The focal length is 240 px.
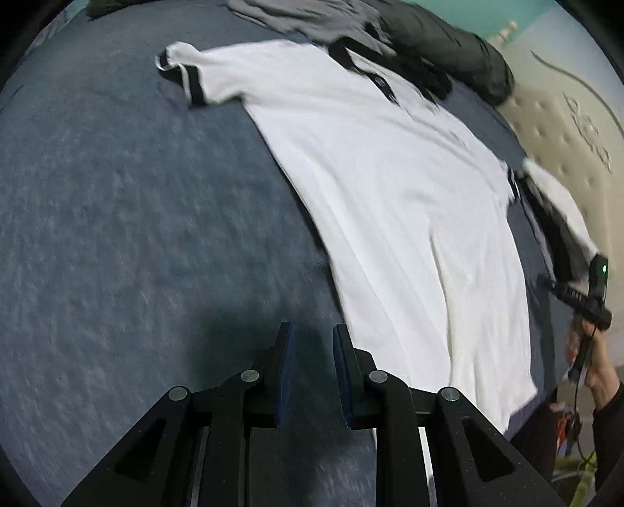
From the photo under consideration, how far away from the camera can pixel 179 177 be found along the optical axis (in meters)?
0.15

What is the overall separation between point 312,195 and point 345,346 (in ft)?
0.41

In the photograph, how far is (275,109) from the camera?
0.659 ft

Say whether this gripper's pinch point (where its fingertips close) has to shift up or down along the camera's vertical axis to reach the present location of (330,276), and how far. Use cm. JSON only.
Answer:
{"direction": "up", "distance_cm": 2.9}

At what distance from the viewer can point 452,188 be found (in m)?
0.28

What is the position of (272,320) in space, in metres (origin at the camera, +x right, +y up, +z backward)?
(-0.025, -0.032, -0.150)

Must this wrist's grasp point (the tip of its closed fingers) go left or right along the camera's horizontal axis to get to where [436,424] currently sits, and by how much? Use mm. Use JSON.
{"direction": "right", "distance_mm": 39}

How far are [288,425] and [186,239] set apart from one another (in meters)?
0.14

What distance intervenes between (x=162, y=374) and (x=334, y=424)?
11.4cm

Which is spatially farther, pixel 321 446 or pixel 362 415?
pixel 321 446

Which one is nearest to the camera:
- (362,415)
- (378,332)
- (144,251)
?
(362,415)

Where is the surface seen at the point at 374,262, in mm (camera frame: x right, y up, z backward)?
(49, 5, -189)

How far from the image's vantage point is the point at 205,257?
0.472 feet

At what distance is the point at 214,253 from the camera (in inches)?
5.77

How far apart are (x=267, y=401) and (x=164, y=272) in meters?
0.11

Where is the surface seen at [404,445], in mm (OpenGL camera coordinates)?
(23, -43, -45)

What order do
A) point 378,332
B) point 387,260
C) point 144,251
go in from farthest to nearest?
point 387,260, point 378,332, point 144,251

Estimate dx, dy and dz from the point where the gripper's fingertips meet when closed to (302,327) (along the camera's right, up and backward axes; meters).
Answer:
(-0.006, -0.003, -0.025)

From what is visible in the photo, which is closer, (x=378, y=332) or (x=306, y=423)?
(x=306, y=423)

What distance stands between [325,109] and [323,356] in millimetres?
246

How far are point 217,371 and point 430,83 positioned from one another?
75.3 cm

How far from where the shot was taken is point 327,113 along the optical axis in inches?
8.90

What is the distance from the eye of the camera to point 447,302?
207 mm

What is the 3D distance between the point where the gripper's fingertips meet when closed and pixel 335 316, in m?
0.04

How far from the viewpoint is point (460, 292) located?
0.718 feet

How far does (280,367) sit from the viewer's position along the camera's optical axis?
0.266 feet
